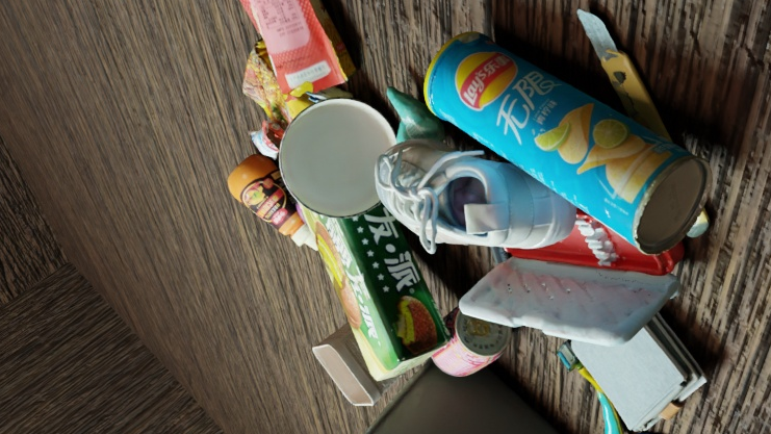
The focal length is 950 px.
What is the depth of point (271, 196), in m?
1.200
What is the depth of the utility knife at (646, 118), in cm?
64.3
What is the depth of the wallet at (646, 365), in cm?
79.6
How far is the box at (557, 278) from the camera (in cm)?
74.4
